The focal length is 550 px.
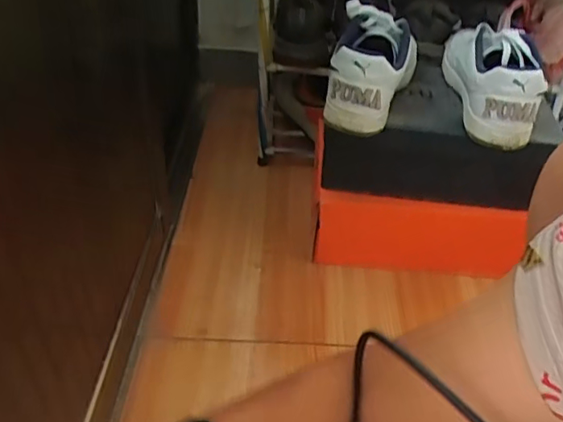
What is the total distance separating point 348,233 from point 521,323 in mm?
511

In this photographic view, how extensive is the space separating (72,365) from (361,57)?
0.86 meters

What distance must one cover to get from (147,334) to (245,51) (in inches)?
34.63

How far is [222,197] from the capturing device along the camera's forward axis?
3.504 feet

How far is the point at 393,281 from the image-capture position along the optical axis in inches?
34.11

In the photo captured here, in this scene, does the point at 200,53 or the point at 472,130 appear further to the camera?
the point at 200,53

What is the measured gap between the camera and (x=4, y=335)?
40.49 inches

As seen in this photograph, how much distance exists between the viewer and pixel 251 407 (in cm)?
33.8

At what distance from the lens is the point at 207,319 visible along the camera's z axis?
2.588 feet

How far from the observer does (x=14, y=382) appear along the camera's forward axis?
1.06m

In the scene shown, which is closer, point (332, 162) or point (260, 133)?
point (332, 162)

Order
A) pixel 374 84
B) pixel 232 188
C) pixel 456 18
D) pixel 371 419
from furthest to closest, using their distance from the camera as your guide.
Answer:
pixel 232 188 > pixel 456 18 > pixel 374 84 > pixel 371 419

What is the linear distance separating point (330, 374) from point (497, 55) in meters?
0.54

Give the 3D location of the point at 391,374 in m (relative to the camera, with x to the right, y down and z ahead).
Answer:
(0.063, 0.094, 0.314)

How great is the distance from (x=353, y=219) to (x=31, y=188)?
0.59m

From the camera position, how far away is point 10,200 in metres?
1.02

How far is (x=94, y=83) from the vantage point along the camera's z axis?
82.7 centimetres

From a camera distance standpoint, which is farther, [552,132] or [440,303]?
[552,132]

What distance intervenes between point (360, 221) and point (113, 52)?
402 millimetres

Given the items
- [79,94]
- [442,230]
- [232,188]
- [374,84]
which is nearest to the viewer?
[374,84]

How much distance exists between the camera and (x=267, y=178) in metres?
1.08

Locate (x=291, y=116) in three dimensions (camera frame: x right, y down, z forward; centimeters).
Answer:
(2.2, -19.2, 112.6)

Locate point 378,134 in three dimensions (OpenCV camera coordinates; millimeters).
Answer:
(122, -97, 694)
